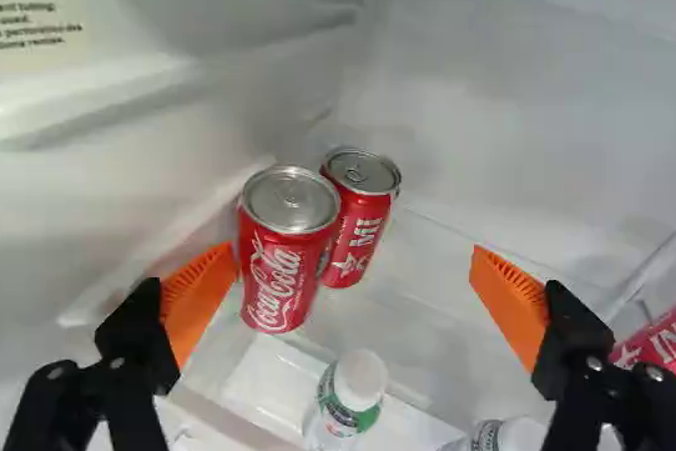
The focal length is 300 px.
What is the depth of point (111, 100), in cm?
9.7
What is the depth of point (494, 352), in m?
0.41
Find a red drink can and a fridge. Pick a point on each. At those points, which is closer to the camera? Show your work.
Red drink can: pixel (287, 213), depth ≈ 15.8 cm
Fridge: pixel (523, 35), depth ≈ 25.8 cm
Depths: 15.8 < 25.8
Answer: red drink can
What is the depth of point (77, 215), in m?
0.10
